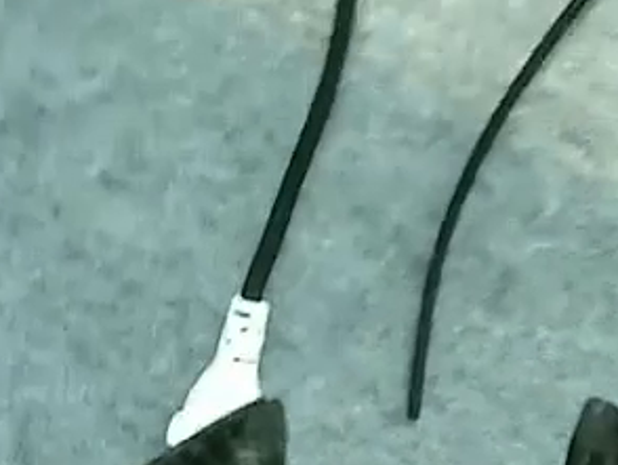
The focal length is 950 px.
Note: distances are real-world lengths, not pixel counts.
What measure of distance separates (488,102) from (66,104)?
9.9cm

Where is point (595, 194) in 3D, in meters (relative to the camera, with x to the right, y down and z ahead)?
(0.068, -0.009, 0.223)

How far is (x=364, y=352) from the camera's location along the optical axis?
0.237 m

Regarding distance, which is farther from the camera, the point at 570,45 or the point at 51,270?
the point at 51,270

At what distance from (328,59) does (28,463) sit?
0.428 feet

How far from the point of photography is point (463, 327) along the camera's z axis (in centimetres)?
23.3

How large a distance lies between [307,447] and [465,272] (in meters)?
0.061

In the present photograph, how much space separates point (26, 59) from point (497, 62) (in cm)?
10.9

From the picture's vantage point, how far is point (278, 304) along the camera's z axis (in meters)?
0.236

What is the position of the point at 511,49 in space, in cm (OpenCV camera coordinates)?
(4.7, -4.2, 21.6)

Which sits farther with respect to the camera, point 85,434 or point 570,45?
point 85,434

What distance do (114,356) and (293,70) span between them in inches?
3.35

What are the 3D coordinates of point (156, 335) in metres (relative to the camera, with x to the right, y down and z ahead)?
(-0.038, 0.026, 0.240)

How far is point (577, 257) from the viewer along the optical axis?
22.7 cm

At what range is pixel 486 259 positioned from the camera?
229mm

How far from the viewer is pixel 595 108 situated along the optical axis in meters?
0.218

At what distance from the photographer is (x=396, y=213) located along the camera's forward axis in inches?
8.98

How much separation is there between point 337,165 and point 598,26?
2.66 inches

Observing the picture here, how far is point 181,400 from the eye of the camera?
0.244 metres

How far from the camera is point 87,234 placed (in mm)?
235
